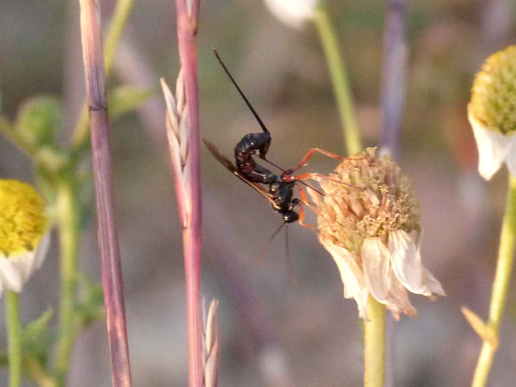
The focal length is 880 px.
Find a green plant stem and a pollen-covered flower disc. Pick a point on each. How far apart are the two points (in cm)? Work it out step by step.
Green plant stem: at (338, 79), depth ≈ 10.4 cm
Pollen-covered flower disc: at (374, 233), depth ≈ 7.8 cm
Gap in the image plane ≈ 1.7 cm
Depth gap = 10.4 − 7.8 = 2.6 cm
Distance = √(gap in the image plane² + depth gap²) = √(1.7² + 2.6²) = 3.1 cm
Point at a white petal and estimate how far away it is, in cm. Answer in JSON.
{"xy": [349, 275], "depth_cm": 7.8}
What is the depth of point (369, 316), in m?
0.075
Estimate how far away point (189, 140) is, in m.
0.071
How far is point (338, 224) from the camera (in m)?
0.079
